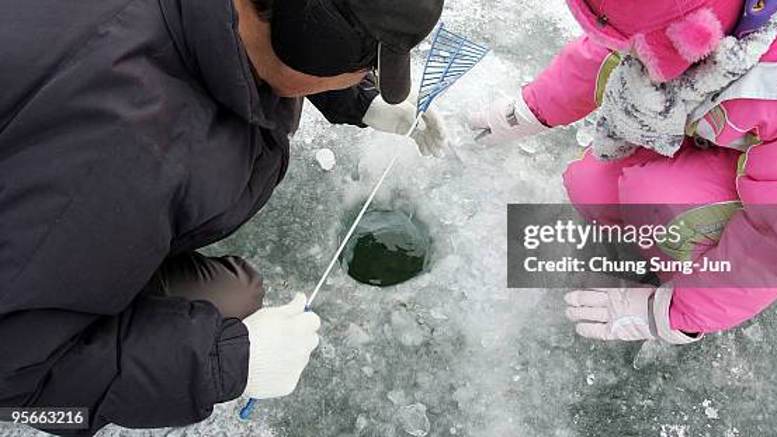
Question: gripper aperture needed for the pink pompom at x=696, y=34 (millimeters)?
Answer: 57 mm

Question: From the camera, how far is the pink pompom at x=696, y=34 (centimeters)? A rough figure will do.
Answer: 105 cm

